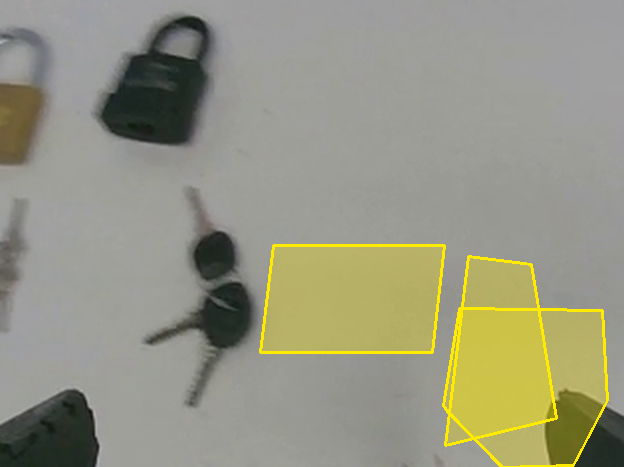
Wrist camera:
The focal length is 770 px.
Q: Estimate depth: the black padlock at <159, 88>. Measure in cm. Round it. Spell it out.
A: Forty-five centimetres.
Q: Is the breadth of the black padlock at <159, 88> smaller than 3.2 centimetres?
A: No.
